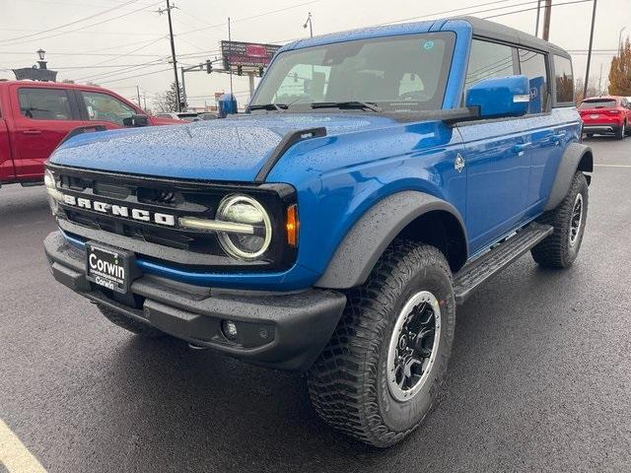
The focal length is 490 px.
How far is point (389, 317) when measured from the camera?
2.02 m

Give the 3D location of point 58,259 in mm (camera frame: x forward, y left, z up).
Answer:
(2451, 1279, -115)

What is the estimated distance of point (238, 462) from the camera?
6.99 feet

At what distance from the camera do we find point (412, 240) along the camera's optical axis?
2.32 meters

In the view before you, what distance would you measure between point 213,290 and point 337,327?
522 millimetres

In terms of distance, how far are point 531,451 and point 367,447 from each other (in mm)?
717

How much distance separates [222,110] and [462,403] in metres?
2.83

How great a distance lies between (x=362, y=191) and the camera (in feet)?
6.43

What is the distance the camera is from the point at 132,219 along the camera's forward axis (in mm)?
2068

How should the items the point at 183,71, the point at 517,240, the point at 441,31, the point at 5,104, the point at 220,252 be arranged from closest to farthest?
the point at 220,252
the point at 441,31
the point at 517,240
the point at 5,104
the point at 183,71

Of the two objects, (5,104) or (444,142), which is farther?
(5,104)

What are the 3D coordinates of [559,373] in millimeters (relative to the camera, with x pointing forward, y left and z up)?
(2773, -1375, -775)

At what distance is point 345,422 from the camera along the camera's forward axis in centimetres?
205

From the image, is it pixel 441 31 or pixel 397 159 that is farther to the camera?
pixel 441 31

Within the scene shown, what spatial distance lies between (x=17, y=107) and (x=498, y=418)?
25.1ft

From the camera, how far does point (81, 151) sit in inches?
94.7

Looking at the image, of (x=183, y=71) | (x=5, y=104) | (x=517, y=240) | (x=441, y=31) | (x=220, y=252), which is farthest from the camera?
(x=183, y=71)

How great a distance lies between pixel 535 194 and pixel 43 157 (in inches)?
275

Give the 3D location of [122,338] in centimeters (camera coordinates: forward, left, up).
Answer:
(330, 129, -69)

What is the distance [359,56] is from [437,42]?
1.61ft

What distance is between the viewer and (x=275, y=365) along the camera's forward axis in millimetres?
1858

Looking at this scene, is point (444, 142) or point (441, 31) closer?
point (444, 142)

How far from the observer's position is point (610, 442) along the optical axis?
220 cm
